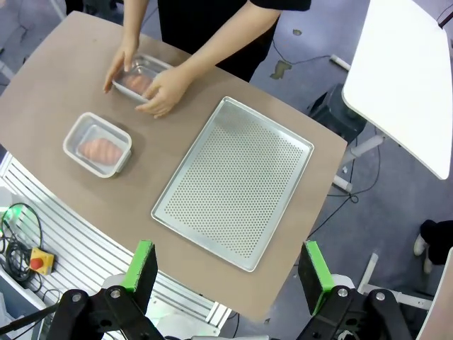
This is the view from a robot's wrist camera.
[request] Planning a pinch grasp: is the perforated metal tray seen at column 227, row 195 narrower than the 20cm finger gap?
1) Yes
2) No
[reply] 2) No
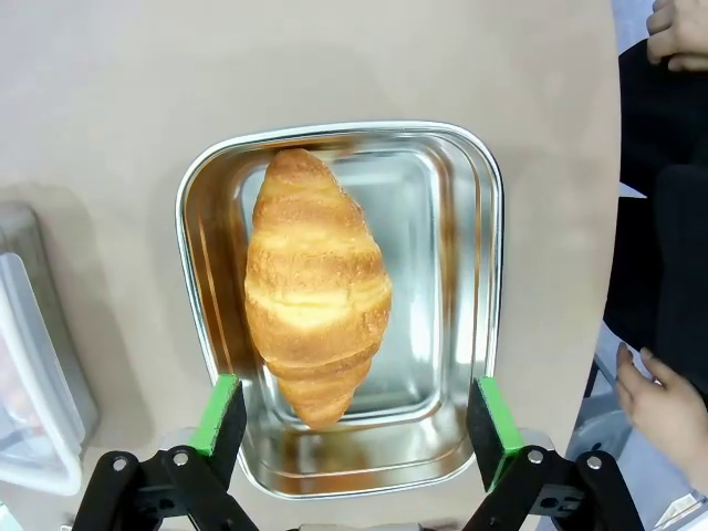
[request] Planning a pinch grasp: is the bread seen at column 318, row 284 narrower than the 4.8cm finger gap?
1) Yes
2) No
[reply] 2) No
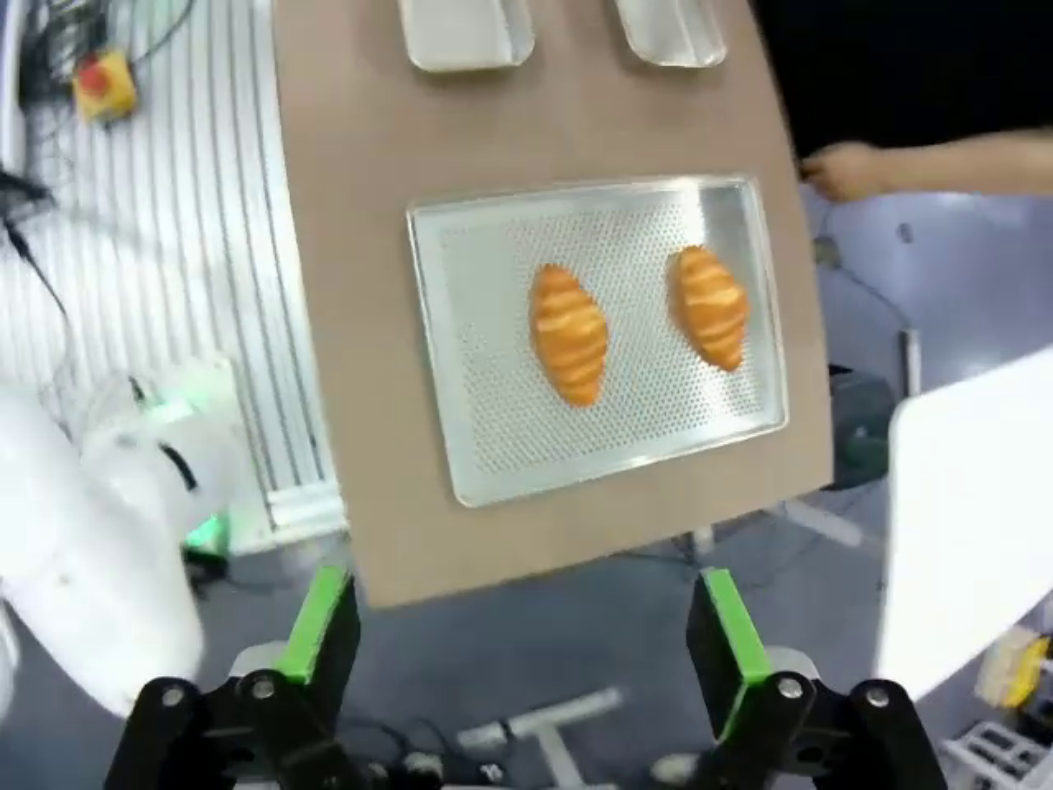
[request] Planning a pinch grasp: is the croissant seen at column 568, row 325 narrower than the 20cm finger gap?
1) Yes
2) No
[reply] 1) Yes
